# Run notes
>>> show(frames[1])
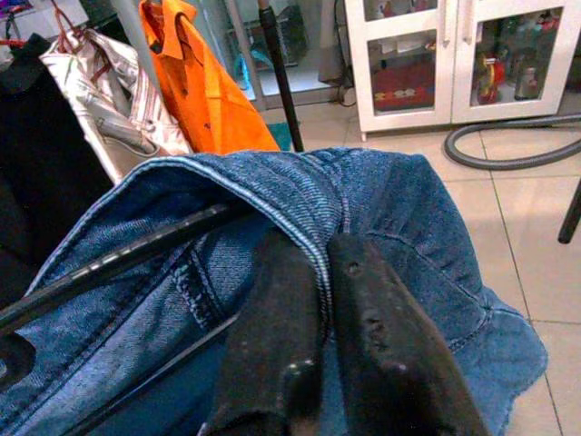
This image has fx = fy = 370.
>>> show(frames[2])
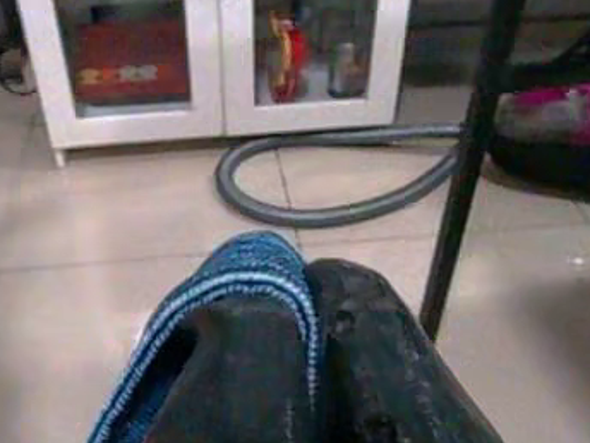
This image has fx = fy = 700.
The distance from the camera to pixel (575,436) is 90.0 cm.
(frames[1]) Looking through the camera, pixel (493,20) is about 109.7 cm away.
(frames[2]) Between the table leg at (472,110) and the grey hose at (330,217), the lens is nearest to the table leg.
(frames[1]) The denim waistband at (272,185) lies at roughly 9.6 cm from the camera.
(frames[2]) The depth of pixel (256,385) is 6.3 cm.
